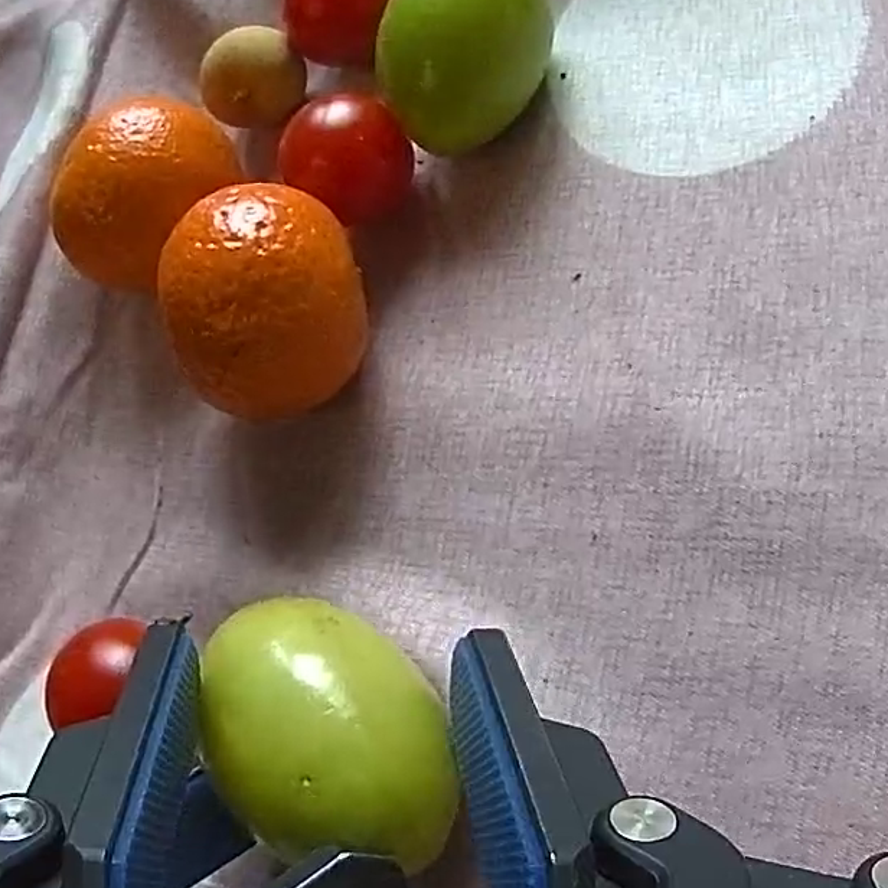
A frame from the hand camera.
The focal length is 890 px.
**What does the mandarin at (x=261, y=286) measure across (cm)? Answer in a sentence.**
The width across the mandarin at (x=261, y=286) works out to 3.5 centimeters.

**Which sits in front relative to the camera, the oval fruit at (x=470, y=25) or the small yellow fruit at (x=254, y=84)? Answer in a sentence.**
Between the small yellow fruit at (x=254, y=84) and the oval fruit at (x=470, y=25), the nearer to the camera turns out to be the oval fruit.

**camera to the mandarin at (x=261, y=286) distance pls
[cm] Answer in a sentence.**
The distance between the lens and the mandarin at (x=261, y=286) is 14.8 centimeters.

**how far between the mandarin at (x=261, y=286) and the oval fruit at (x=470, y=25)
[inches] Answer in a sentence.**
The segment joining the mandarin at (x=261, y=286) and the oval fruit at (x=470, y=25) has a length of 2.5 inches.

